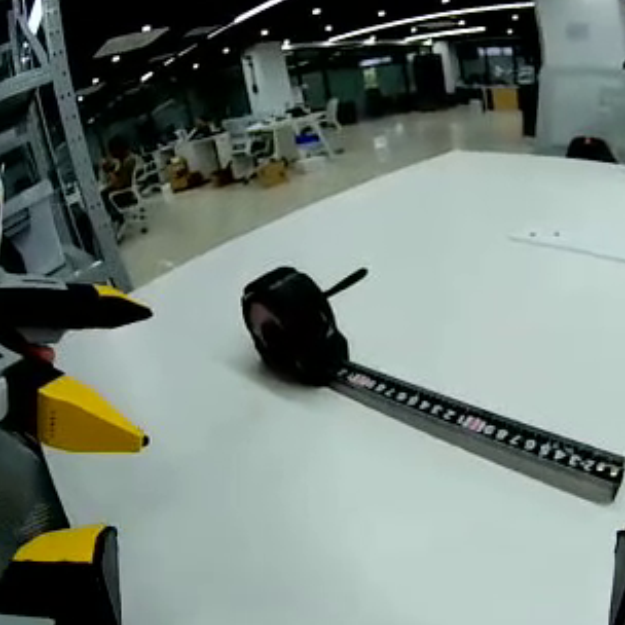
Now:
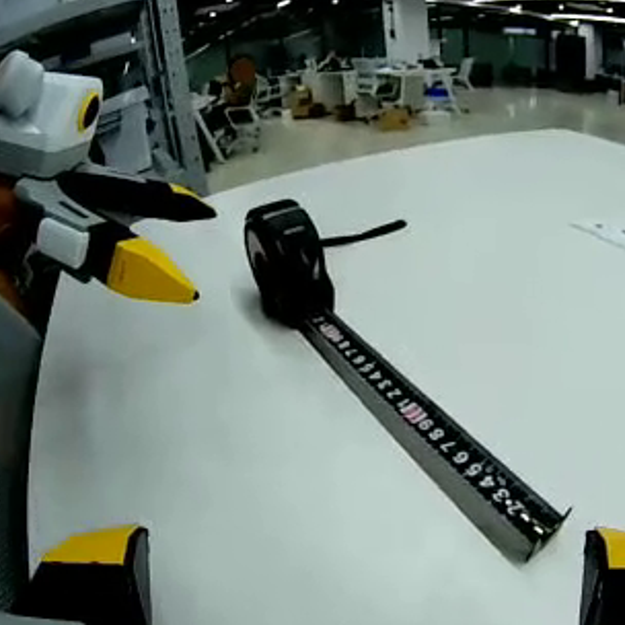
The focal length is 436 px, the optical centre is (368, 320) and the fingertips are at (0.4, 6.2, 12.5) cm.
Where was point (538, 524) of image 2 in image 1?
[612, 469]
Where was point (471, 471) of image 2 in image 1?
[543, 452]
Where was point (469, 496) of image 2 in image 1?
[550, 472]
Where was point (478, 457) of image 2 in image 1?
[542, 440]
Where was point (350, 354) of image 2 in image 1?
[391, 394]
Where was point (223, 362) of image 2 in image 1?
[264, 440]
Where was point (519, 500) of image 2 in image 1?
[589, 459]
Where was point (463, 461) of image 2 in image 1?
[533, 447]
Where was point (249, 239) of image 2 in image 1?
[253, 313]
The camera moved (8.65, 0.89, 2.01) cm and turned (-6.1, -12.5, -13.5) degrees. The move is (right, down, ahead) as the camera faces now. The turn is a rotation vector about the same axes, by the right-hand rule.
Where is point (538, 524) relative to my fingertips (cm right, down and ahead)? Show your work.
Same point in image 1: (612, 469)
Lens distortion: too large to triangulate
Estimated depth ≈ 16.9 cm
Right of the camera ≈ 7.6 cm
Down from the camera ≈ 9.1 cm
Offset = (right, down, depth) - fingertips = (7.6, 9.1, 16.9) - (0.4, 6.2, 12.5) = (7.2, 2.9, 4.4) cm
Between the fingers? no
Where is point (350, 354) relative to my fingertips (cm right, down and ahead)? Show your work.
Same point in image 1: (391, 394)
Lens distortion: small
With the camera's turn undone = (391, 394) rotated by (6.1, 12.5, 13.5) degrees = (474, 363)
Parallax in x = 474 - 350 = 124 px
Pixels from centre = 474 - 368 = 106 px
Depth = (focal length * move right - pixels from centre * move ahead) / parallax = (436 * 8.65 - 106 * 2.01) / 124 = (3771.4 - 213.06) / 124 = 3558.34 / 124 = 28.7 cm
Right of the camera = (x - centre x) * depth / focal length = (350 - 368) * 28.7 / 436 = -1.2 cm
Down from the camera = (y - centre y) * depth / focal length = (354 - 320) * 28.7 / 436 = 2.2 cm
Offset = (right, down, depth) - fingertips = (-1.2, 2.2, 28.7) - (0.4, 6.2, 12.5) = (-1.6, -4.0, 16.2) cm
Between the fingers? no
